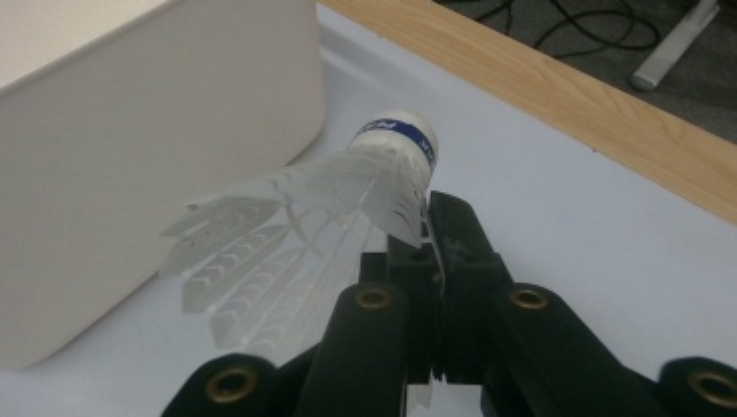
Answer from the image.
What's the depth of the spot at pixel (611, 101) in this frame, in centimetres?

Approximately 36.0 centimetres

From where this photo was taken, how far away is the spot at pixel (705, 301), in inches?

Approximately 9.6 inches

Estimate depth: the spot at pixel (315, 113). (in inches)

Approximately 11.1 inches

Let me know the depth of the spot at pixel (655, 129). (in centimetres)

Approximately 34.2 centimetres

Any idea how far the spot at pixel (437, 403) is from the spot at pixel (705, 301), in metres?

Approximately 0.168 metres

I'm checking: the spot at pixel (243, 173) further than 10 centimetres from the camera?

Yes

